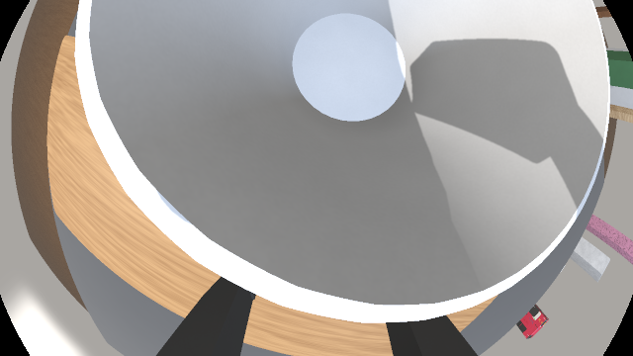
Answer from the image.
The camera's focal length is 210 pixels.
Compute the depth of the surface at column 192, row 270 in camera coordinates. Use a full sentence. Answer: The image puts the surface at column 192, row 270 at a depth of 5.2 inches.
Which is farther out, the cup at column 411, row 166 or the surface at column 147, row 233? Use a full sentence. Answer: Between the cup at column 411, row 166 and the surface at column 147, row 233, the more distant from the lens is the surface at column 147, row 233.
What depth would a depth sensor at the camera report for the surface at column 366, row 11? Use a full sentence. Answer: Looking through the camera, the surface at column 366, row 11 is about 3.0 inches away.
Which of the surface at column 112, row 198 and the surface at column 157, row 316 is at the greater distance from the camera? Use a full sentence. Answer: Looking at the surface at column 112, row 198 and the surface at column 157, row 316, the one further back is the surface at column 157, row 316.
I'd like the distance from the camera to the surface at column 98, row 220. Use a full sentence. Answer: The surface at column 98, row 220 is at a depth of 4.7 inches.
What is the distance between the camera and the surface at column 189, row 273? Use a full sentence. Answer: The surface at column 189, row 273 sits 5.3 inches from the camera.
